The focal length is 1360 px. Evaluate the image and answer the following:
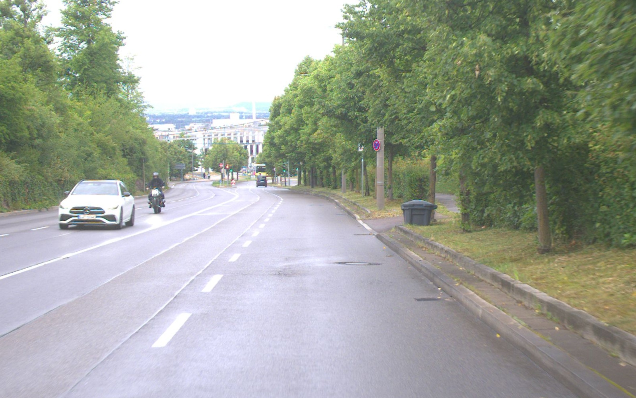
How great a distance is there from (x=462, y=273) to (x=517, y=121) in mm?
2972

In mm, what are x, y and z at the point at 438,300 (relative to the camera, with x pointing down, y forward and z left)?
(1289, 17424, -1539)

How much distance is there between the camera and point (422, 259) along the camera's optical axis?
2448cm

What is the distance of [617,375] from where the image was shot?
977 centimetres

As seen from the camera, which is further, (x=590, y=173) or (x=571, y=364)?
(x=590, y=173)

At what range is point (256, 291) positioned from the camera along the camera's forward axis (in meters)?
18.4

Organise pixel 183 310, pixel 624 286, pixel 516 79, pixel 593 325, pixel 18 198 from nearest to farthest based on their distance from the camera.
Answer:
pixel 593 325, pixel 624 286, pixel 183 310, pixel 516 79, pixel 18 198

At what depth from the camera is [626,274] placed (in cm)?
1557

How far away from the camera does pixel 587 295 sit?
13881mm

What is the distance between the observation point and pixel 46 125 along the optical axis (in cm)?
5965

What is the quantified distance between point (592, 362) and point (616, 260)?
22.0 ft

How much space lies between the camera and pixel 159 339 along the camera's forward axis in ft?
43.5

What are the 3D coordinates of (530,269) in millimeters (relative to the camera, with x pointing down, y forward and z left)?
(908, 17765, -2764)

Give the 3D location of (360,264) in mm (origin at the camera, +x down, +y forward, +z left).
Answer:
(1159, 24512, -760)

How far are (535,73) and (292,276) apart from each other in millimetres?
4910

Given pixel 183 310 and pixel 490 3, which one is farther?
pixel 490 3

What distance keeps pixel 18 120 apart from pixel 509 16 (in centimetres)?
4048

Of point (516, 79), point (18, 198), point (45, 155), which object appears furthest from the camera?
point (45, 155)

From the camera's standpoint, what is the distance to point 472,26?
1897cm

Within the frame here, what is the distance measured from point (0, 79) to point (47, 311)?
4177cm

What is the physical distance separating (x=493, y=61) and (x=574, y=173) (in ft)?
9.17

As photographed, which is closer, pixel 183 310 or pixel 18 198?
pixel 183 310

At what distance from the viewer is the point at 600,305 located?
13.0m
